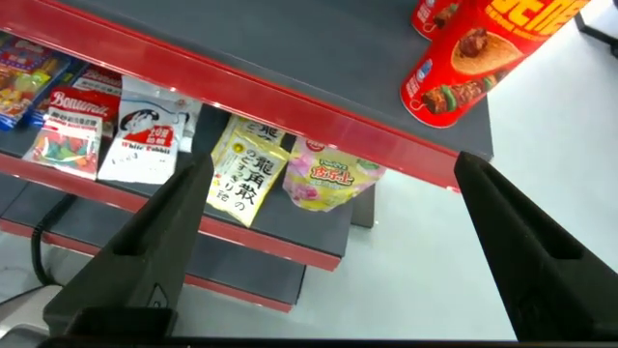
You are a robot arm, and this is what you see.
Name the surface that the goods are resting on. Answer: Dark grey shelves with red edges
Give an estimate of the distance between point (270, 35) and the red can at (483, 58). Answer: ~18.9 cm
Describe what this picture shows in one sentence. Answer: A gripper's two black fingers are in front of a tiered display with red-edged shelves holding small snack packets and red cans.
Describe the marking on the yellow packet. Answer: It has dark Japanese characters printed in vertical columns.
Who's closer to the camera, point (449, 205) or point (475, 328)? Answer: point (475, 328)
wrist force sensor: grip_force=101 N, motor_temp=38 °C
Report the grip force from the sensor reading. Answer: 101 N
